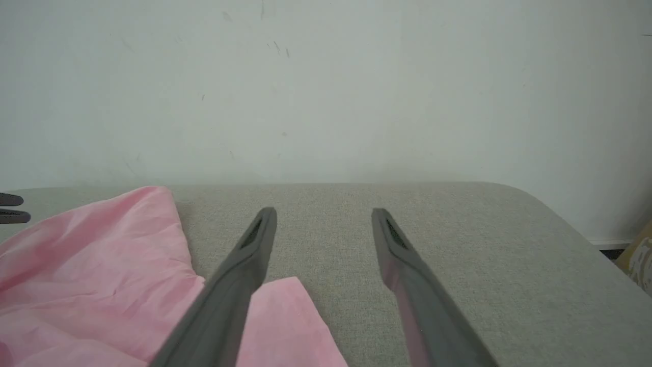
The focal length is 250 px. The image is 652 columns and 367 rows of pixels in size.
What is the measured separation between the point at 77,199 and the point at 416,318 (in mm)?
566

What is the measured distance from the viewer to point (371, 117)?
51.5 centimetres

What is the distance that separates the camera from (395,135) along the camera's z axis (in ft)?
1.755

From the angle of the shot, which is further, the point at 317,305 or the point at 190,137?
the point at 190,137

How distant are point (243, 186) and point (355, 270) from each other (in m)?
0.263

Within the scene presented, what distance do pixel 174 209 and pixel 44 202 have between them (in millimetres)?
299

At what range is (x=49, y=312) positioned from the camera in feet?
0.716

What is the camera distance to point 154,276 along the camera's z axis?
0.749ft

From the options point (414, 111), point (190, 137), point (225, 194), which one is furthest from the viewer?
point (190, 137)

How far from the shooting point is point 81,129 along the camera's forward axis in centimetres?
55.2

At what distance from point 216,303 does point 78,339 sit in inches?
8.39

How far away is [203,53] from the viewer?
458 millimetres

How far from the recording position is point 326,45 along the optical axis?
44.5 centimetres

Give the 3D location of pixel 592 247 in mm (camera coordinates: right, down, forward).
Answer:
(346, 83, 306)

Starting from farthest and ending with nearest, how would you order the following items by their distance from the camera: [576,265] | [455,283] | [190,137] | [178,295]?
[190,137]
[576,265]
[455,283]
[178,295]

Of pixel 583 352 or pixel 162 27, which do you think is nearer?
pixel 583 352

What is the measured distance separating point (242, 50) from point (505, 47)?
473 millimetres

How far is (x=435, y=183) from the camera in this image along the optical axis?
45.2 centimetres

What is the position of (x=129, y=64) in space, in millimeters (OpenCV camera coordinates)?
(-379, -231, 473)

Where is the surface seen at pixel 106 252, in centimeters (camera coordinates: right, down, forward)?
(-22.5, 7.1, 25.2)

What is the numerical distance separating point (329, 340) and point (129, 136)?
62.1 centimetres

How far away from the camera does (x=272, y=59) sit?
0.460 meters

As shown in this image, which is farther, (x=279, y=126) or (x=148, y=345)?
(x=279, y=126)
